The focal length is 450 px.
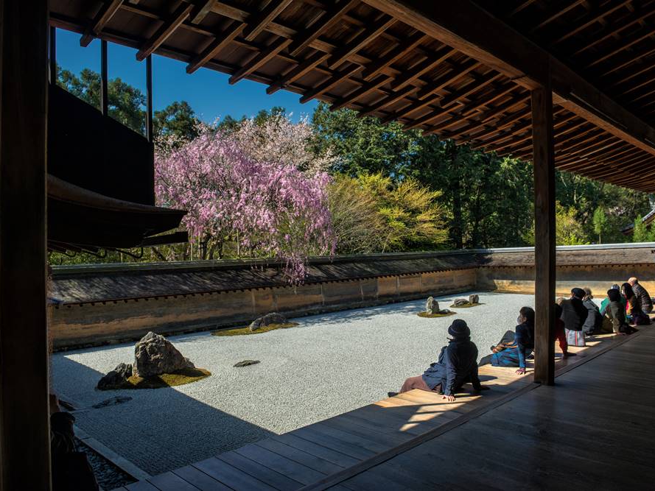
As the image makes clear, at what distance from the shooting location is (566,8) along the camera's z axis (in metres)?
3.05

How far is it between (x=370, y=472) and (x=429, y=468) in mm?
329

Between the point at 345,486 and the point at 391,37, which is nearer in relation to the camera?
the point at 345,486

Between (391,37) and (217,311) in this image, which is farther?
(217,311)

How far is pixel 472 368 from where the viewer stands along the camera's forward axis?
3979mm

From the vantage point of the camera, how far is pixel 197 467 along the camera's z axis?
2.68m

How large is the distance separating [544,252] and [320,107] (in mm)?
25139

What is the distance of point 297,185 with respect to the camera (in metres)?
13.5

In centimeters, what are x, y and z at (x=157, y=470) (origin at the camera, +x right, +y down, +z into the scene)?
(-155, 205, 410)

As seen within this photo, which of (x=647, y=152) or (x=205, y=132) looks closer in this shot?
(x=647, y=152)

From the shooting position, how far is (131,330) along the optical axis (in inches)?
395

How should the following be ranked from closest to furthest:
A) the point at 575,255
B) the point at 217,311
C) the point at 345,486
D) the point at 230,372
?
the point at 345,486
the point at 230,372
the point at 217,311
the point at 575,255

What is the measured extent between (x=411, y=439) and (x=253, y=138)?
16.1 metres

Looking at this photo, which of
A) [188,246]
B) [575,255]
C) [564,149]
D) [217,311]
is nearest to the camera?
[564,149]

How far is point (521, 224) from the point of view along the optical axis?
25872 mm

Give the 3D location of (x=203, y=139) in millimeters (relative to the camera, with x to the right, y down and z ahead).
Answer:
(-3645, -3125, 13277)

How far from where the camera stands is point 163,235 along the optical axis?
3654mm

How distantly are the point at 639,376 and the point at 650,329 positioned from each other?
2973 mm

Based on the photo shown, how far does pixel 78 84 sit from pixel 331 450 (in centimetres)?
2194

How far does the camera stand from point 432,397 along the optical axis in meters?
3.92

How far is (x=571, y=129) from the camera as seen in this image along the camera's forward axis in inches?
213

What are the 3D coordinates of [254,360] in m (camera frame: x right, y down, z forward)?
(-1.32, 2.08, 8.16)

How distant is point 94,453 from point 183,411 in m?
1.60
